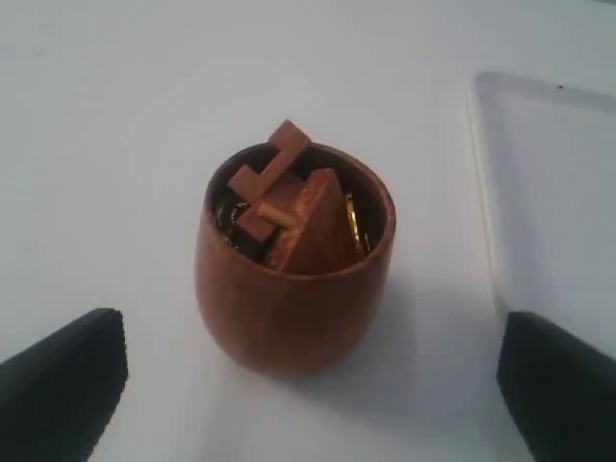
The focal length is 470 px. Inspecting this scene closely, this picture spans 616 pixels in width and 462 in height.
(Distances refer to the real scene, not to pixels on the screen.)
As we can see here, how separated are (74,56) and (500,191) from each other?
0.315 meters

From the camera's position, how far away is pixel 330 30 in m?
0.436

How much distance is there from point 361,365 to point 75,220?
0.531 ft

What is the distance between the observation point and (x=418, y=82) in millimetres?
394

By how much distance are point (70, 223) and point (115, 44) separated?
0.183 metres

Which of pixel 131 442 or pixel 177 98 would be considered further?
pixel 177 98

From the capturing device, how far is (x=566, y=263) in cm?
27.4

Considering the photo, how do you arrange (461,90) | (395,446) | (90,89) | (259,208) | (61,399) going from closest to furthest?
(61,399) < (259,208) < (395,446) < (90,89) < (461,90)

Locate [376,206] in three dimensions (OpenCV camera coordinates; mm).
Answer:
(26, -1, 175)

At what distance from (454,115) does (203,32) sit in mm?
218

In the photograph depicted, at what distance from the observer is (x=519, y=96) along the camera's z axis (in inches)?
15.67

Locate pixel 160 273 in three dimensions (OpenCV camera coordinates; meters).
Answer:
(-0.072, 0.031, 0.234)

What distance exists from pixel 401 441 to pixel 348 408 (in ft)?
0.080

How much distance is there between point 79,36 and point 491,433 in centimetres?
38.0

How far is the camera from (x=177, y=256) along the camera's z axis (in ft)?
0.794

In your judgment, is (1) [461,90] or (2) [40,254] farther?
(1) [461,90]

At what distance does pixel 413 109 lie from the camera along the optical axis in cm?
36.4

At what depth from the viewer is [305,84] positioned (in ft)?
1.206

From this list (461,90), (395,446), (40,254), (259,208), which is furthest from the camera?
(461,90)

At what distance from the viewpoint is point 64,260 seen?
9.12 inches

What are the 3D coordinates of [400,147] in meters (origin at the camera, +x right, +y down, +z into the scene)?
(0.065, -0.043, 0.328)

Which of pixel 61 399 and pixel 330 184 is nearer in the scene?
pixel 61 399

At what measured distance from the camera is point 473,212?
0.962 feet
